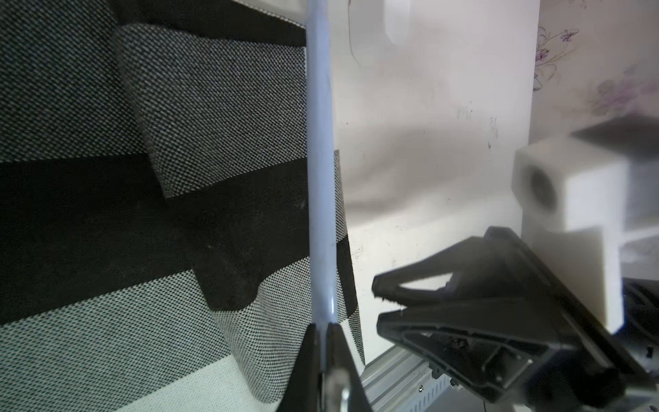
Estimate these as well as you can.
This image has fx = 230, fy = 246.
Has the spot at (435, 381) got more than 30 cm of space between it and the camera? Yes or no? Yes.
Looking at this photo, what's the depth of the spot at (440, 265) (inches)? Around 6.1 in.
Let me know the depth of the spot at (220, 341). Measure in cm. The depth is 17.6 cm.
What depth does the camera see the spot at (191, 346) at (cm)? 16.5 cm or so.
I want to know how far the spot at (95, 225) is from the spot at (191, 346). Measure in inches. It's about 3.8 in.
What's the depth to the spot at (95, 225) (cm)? I'd estimate 12.9 cm.
